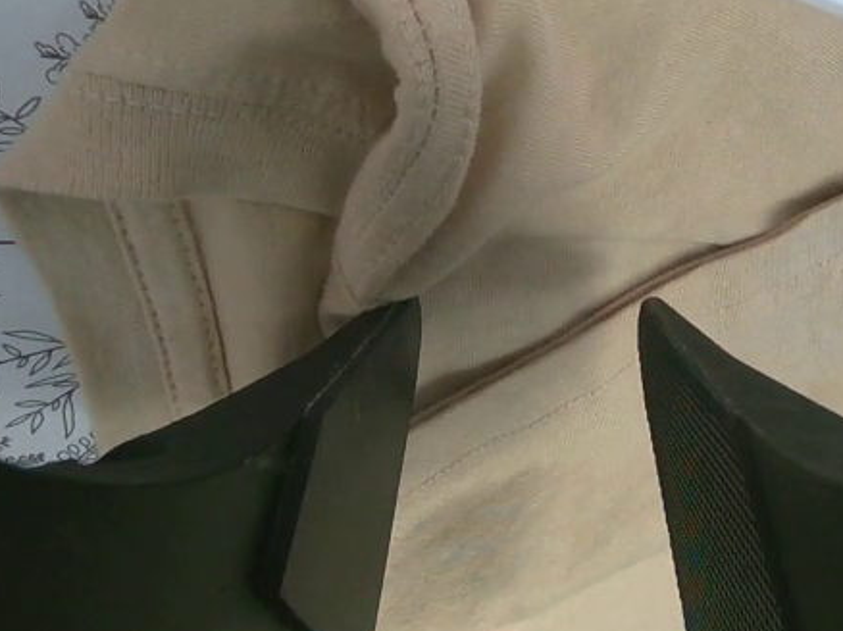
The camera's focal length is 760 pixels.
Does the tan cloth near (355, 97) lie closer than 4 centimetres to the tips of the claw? no
